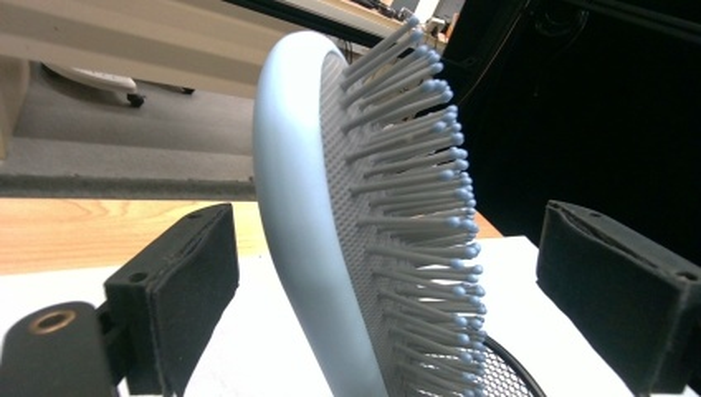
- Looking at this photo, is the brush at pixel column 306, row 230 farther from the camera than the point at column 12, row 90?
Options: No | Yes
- No
